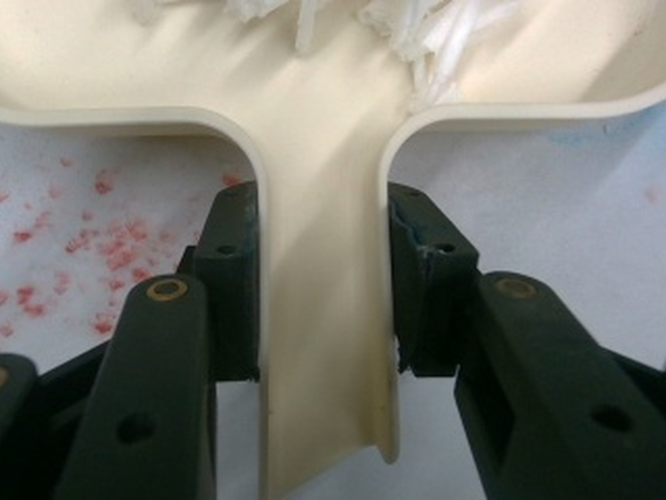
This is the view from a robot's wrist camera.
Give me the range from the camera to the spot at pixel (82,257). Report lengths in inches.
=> 4.4 inches
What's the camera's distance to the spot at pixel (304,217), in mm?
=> 100 millimeters
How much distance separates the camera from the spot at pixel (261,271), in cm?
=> 8.9 centimeters
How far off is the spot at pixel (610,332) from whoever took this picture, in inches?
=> 5.1 inches
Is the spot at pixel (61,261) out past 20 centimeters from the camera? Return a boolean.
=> false
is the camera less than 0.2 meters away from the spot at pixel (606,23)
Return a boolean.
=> true
